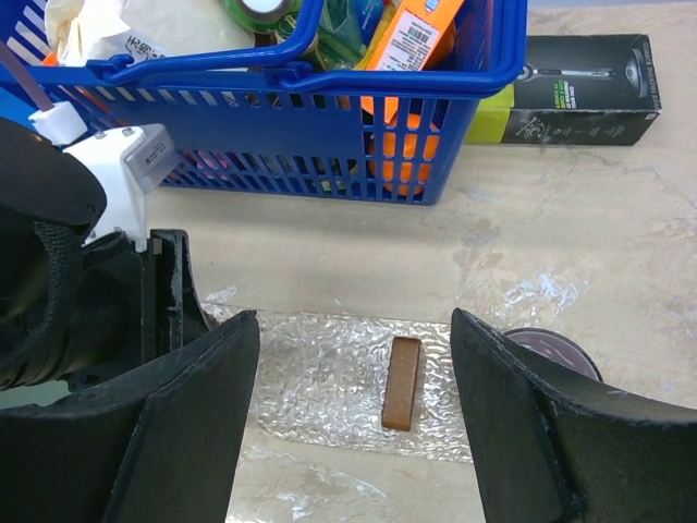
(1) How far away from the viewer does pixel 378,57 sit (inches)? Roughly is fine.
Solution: I'd estimate 14 inches.
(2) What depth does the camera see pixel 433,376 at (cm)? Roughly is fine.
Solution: Around 38 centimeters.
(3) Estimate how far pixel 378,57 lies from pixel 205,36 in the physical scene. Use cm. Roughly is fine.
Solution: Just about 14 centimeters.
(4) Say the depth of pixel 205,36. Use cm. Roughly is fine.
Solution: Its depth is about 31 centimeters.
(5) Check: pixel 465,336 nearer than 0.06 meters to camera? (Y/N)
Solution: N
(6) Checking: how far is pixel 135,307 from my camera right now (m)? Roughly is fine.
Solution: Estimated at 0.24 meters.
